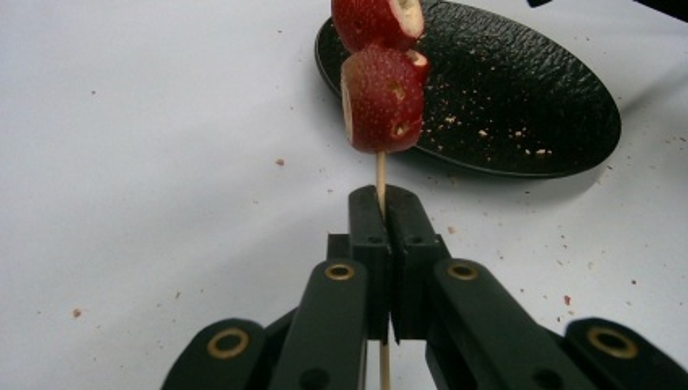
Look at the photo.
Input: Which of the round black textured plate and the red cored fruit slice at (380, 85) is at the greater distance from the camera?
Output: round black textured plate
Input: How much jaw opening does the red cored fruit slice at (380, 85) require, in cm? Digits only.
Output: 2.0
